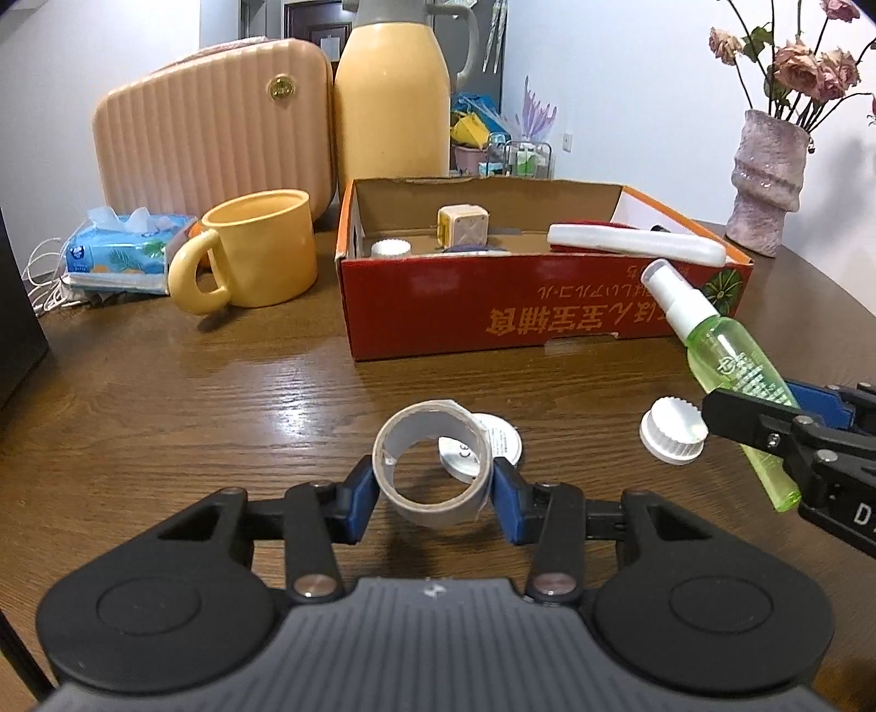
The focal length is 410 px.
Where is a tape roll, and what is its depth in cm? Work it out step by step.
Pixel: (430, 419)
Edges: (421, 402), (446, 526)
Apparent size = √((446 − 421)² + (526 − 402)²) = 126 px
True size ≈ 4.6 cm
Depth = focal length × true size / apparent size = 410 × 4.6 / 126 = 15.0 cm
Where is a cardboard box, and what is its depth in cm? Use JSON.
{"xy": [421, 302], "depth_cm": 23.6}
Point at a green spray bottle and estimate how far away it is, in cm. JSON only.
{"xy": [725, 357], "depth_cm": 13.5}
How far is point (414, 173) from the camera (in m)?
0.429
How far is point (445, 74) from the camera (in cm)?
38.9
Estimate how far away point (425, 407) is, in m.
0.149
